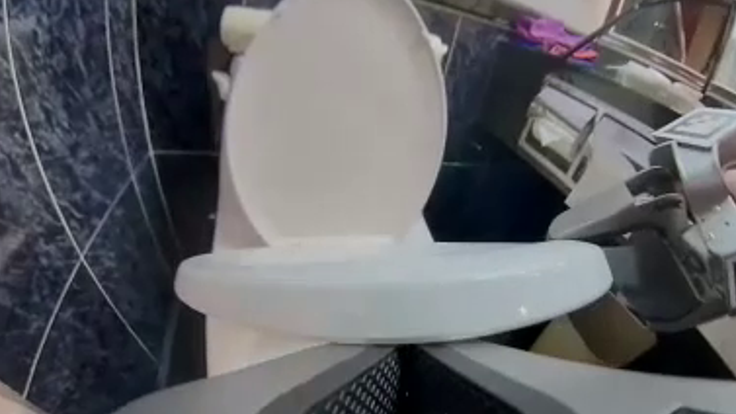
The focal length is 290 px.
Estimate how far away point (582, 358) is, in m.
0.545
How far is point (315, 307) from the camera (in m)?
0.098
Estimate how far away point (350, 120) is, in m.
0.459
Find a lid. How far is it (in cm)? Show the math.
Location: (336, 124)
Edges: (229, 106), (446, 106)
Span in pixels = 446 − 229 = 217 px
True span ≈ 34.1 cm
Depth = focal length × true span ÷ span in pixels = 290 × 34.1 ÷ 217 = 45.6 cm
